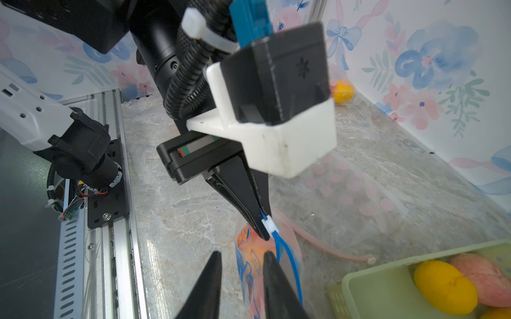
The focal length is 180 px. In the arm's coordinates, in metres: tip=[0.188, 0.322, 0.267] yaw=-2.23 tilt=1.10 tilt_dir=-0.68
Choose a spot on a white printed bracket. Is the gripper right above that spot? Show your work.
White printed bracket: at (279, 146)
Spot straight below the gripper: (237, 289)
Gap right in the picture ≈ 0.009 m
Gap up in the picture ≈ 0.023 m
Picture right, in the arm's axes = (cos(yaw), sin(yaw)) = (cos(-2.23), sin(-2.23)) = (-0.612, -0.790)
Picture up, in the arm's axes = (-sin(yaw), cos(yaw)) = (0.790, -0.612)
Move = gap right · picture right + gap up · picture up = 0.009 · (-0.612, -0.790) + 0.023 · (0.790, -0.612) = (0.013, -0.021) m
Goal = tip + move = (0.188, 0.322) + (0.013, -0.021) = (0.201, 0.301) m
Distance to move = √(0.013² + (-0.021)²) = 0.025 m
Lined up (within 0.02 m)? 0.025 ≥ 0.02, so no
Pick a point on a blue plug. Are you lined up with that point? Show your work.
Blue plug: at (251, 19)
Spot straight below the gripper: (237, 289)
Gap right in the picture ≈ -0.003 m
Gap up in the picture ≈ 0.052 m
Picture right, in the arm's axes = (cos(yaw), sin(yaw)) = (cos(-2.23), sin(-2.23)) = (-0.612, -0.790)
Picture up, in the arm's axes = (-sin(yaw), cos(yaw)) = (0.790, -0.612)
Move = gap right · picture right + gap up · picture up = -0.003 · (-0.612, -0.790) + 0.052 · (0.790, -0.612) = (0.043, -0.029) m
Goal = tip + move = (0.188, 0.322) + (0.043, -0.029) = (0.231, 0.293) m
Distance to move = √(0.043² + (-0.029)²) = 0.052 m
Lined up (within 0.02 m)? 0.052 ≥ 0.02, so no
